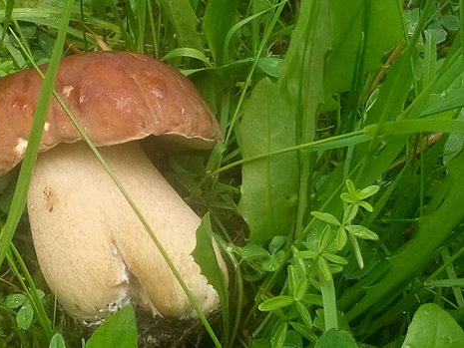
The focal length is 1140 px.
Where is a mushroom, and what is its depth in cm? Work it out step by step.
Position in the image: (86, 191)
Opposite edges: (44, 68), (164, 315)
Apparent span = √((164 - 44)² + (315 - 68)²) = 275 px
True span ≈ 11.7 cm
Distance = focal length × true span / apparent span = 1140 × 11.7 / 275 = 48.5 cm
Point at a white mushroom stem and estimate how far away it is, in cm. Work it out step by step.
Position in the image: (112, 233)
Opposite edges: (38, 160), (194, 315)
Apparent span = √((194 - 38)² + (315 - 160)²) = 220 px
True span ≈ 9.5 cm
Distance = focal length × true span / apparent span = 1140 × 9.5 / 220 = 49.2 cm
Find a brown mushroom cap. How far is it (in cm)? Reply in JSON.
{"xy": [92, 102], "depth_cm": 47.3}
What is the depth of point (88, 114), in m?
0.471
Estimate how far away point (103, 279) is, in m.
0.484
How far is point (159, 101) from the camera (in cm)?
47.9
